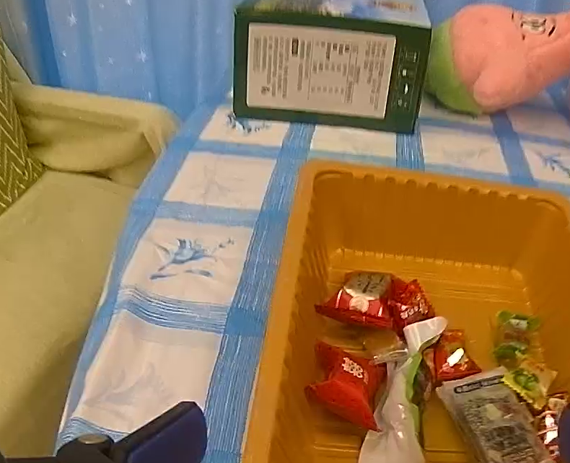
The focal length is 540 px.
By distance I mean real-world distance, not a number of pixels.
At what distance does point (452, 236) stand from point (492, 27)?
12.81 inches

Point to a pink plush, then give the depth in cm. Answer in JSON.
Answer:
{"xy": [506, 55], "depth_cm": 55.9}

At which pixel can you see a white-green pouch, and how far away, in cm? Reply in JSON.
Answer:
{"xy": [395, 434], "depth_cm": 26.8}

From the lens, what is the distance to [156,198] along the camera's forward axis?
0.472m

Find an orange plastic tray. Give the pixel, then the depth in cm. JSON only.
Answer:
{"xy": [440, 210], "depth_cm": 40.0}

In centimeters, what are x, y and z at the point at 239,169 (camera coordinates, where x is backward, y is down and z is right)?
(-51.3, -5.9, -4.4)

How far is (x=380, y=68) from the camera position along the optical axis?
0.537 m

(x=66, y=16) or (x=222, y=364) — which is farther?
(x=66, y=16)

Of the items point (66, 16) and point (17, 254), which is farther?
point (66, 16)

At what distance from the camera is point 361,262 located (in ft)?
1.364

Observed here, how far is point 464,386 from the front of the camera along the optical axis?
0.991 feet

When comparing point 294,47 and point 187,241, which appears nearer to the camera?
point 187,241

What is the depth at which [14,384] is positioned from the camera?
28.32 inches

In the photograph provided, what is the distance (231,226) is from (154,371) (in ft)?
0.492

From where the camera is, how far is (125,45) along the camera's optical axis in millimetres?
1129

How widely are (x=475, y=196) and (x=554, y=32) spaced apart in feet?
1.084

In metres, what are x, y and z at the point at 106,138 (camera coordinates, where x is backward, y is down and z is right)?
(-1.074, -0.195, -0.376)

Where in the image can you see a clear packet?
[498, 434]

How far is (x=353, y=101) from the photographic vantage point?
56.4 centimetres

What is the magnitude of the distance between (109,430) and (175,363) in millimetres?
64

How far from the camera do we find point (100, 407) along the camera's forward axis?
30.7cm

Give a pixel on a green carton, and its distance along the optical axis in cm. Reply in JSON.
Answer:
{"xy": [329, 51], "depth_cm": 53.6}
